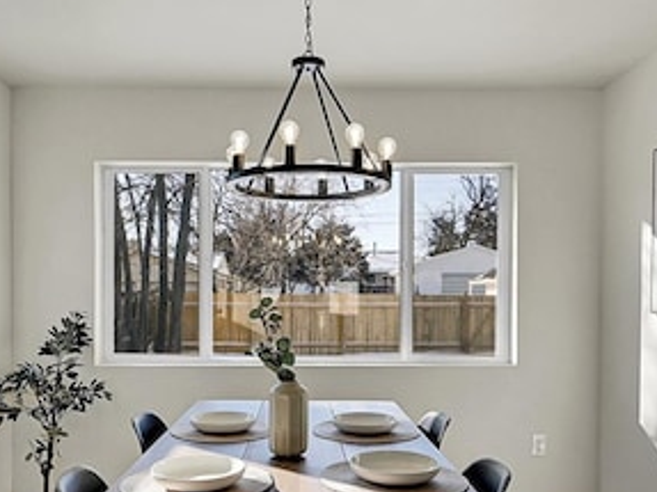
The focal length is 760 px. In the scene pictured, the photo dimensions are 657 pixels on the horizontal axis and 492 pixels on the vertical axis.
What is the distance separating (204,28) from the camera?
11.6 feet

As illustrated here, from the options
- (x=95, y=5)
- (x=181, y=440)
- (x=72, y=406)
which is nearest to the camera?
(x=181, y=440)

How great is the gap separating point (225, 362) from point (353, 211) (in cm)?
121

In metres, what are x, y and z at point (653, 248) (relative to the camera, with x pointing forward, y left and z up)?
(3.92, -1.64, -0.02)

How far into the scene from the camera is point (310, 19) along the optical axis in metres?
3.43

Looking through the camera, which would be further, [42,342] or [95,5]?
[42,342]

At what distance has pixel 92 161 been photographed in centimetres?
450

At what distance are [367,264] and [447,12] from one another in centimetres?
174

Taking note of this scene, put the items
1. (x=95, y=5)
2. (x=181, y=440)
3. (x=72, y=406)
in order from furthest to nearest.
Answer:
(x=72, y=406)
(x=95, y=5)
(x=181, y=440)

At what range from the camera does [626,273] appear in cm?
424

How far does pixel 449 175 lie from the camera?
475cm

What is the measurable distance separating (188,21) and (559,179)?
2396 mm

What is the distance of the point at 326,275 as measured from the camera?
15.3ft

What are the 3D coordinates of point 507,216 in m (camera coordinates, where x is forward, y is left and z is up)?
(4.72, -1.09, 0.17)

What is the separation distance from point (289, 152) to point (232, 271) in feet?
7.52

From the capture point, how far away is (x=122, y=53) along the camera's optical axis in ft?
12.8

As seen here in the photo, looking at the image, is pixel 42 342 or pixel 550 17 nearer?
pixel 550 17

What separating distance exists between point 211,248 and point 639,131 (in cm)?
250

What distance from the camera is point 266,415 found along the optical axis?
119 inches

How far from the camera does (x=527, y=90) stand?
183 inches

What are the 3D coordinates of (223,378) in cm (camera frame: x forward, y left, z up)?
(446, 63, -80)

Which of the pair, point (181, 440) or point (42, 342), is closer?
point (181, 440)

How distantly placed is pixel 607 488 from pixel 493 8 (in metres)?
2.78
